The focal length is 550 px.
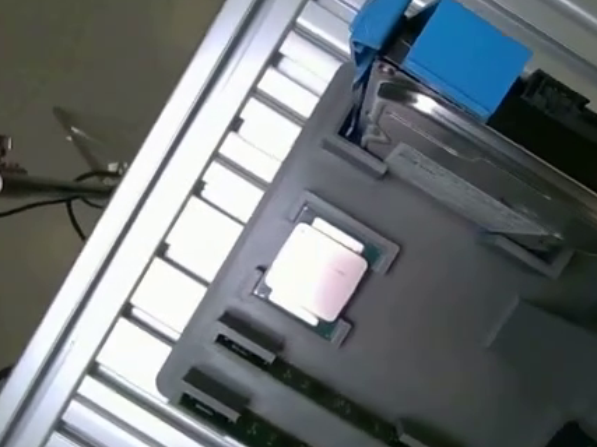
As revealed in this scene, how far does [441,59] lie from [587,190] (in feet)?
0.164

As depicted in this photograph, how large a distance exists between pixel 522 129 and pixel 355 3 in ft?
0.601

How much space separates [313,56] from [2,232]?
3.641ft

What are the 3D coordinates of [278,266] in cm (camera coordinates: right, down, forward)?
(-1.0, 2.2, 27.8)

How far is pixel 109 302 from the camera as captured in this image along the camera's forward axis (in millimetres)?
306

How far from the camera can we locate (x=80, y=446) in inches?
12.15

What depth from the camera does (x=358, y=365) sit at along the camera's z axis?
28.9cm

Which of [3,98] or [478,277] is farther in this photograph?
[3,98]

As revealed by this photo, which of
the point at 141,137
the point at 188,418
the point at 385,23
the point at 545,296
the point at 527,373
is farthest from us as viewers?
the point at 141,137

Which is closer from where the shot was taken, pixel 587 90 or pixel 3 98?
pixel 587 90

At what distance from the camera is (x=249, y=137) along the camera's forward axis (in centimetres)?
30.1

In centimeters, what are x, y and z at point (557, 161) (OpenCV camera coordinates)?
(6.6, -1.6, 13.8)

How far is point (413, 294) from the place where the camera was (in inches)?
11.30

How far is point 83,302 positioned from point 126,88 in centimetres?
95.7

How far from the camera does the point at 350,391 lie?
290mm

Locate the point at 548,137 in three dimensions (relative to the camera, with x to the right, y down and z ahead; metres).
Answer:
(0.063, -0.022, 0.138)

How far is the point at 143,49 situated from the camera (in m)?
1.177

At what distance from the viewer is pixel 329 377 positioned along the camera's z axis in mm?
290

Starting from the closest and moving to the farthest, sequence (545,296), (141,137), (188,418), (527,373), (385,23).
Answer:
(385,23) → (527,373) → (545,296) → (188,418) → (141,137)

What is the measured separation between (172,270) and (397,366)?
13.3 cm

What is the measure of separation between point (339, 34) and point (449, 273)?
0.138m

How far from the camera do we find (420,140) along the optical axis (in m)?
0.173
